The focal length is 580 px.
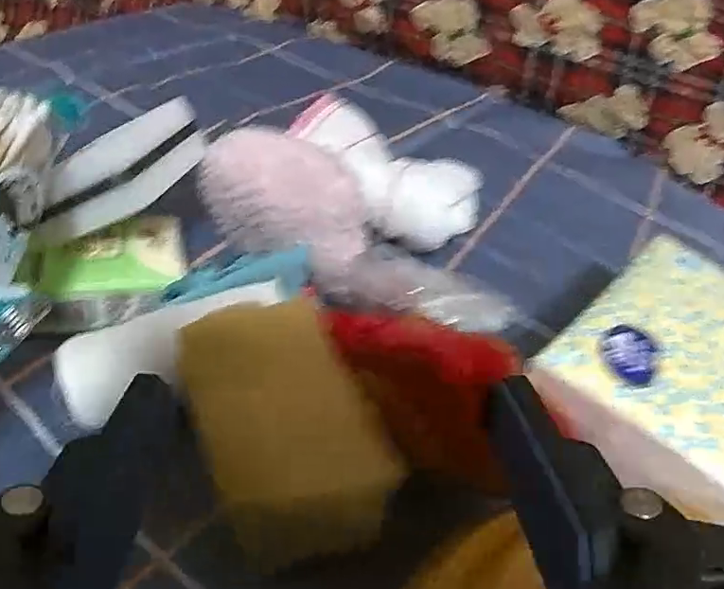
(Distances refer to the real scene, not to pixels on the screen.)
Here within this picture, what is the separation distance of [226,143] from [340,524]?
0.505 ft

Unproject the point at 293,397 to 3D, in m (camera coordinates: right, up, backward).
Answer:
(-0.017, -0.026, -0.142)

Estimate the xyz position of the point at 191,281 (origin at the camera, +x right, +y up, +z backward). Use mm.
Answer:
(-61, 4, -203)

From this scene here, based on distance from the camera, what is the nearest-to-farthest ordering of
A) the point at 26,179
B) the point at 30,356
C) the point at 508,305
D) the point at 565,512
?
the point at 565,512 → the point at 26,179 → the point at 30,356 → the point at 508,305

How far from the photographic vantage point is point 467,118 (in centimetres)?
44.5

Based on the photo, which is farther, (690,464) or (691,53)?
(691,53)

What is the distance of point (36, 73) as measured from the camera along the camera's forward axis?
1.248 ft

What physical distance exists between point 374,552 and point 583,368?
0.283 ft

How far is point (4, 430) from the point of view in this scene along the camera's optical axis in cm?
17.0

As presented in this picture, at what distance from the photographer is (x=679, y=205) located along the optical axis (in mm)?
404

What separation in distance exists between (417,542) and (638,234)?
277 mm

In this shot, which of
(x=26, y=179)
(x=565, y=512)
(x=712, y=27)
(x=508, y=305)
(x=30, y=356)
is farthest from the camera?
(x=712, y=27)

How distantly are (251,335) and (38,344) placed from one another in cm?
10.8

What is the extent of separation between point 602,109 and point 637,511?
1.474 ft

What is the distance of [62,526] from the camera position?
70mm

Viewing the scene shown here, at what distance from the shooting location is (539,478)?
89 mm

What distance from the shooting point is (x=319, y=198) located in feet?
0.712

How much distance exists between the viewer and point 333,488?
5.06 inches

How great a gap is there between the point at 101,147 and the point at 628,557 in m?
0.207

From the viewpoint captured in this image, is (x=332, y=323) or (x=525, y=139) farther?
(x=525, y=139)

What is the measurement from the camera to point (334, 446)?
0.442 ft

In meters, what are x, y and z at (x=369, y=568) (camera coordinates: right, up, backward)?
(0.003, -0.084, -0.163)

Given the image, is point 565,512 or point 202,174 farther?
point 202,174
